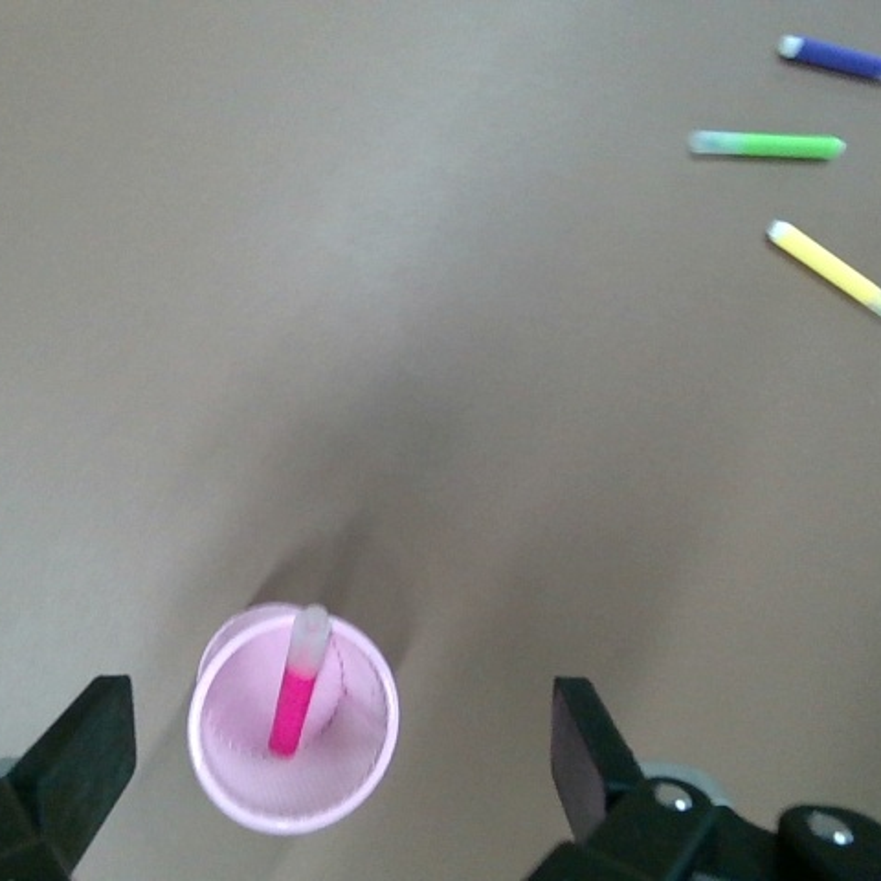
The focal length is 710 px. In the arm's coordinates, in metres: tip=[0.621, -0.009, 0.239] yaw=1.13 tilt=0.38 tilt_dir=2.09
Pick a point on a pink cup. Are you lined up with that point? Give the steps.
Pink cup: at (279, 797)
Going straight down, the gripper lands at: (285, 666)
Offset right in the image ~ 0.000 m
Offset up in the image ~ -0.059 m
Image right, in the arm's axes = (cos(yaw), sin(yaw)) = (cos(1.13), sin(1.13)) = (0.427, 0.904)
Image up, in the arm's axes = (-sin(yaw), cos(yaw)) = (-0.904, 0.427)
Move = offset right * image right + offset up * image up = 0.000 * (0.427, 0.904) + (-0.059) * (-0.904, 0.427) = (0.053, -0.025) m
New position = tip + move = (0.621, -0.009) + (0.053, -0.025) = (0.674, -0.034) m
Distance to move = sqrt(0.053**2 + (-0.025)**2) = 0.059 m
Lined up (within 0.02 m)? 0.059 >= 0.02, so no
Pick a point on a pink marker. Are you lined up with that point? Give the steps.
Pink marker: at (312, 624)
Going straight down, the gripper lands at: (285, 666)
Offset right in the image ~ 0.010 m
Offset up in the image ~ 0.019 m
Image right, in the arm's axes = (cos(yaw), sin(yaw)) = (cos(1.13), sin(1.13)) = (0.427, 0.904)
Image up, in the arm's axes = (-sin(yaw), cos(yaw)) = (-0.904, 0.427)
Move = offset right * image right + offset up * image up = 0.010 * (0.427, 0.904) + 0.019 * (-0.904, 0.427) = (-0.013, 0.017) m
New position = tip + move = (0.621, -0.009) + (-0.013, 0.017) = (0.608, 0.008) m
Distance to move = sqrt((-0.013)**2 + 0.017**2) = 0.021 m
Lined up (within 0.02 m)? 0.021 >= 0.02, so no
